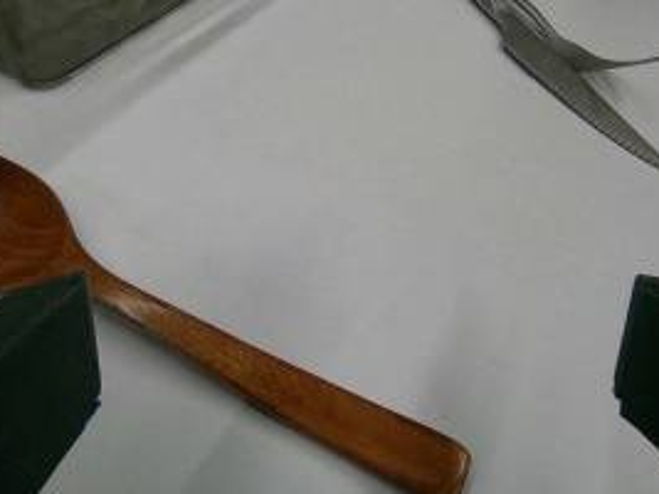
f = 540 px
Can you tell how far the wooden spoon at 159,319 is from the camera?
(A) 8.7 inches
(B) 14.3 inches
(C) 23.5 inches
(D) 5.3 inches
(D) 5.3 inches
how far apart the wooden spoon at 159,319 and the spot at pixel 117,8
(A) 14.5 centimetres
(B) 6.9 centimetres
(A) 14.5 centimetres
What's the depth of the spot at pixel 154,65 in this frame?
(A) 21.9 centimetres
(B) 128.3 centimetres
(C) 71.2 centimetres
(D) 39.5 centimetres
(A) 21.9 centimetres
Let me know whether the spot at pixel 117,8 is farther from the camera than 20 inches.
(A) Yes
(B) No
(B) No
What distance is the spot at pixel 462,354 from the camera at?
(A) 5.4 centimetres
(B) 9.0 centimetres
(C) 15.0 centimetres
(C) 15.0 centimetres
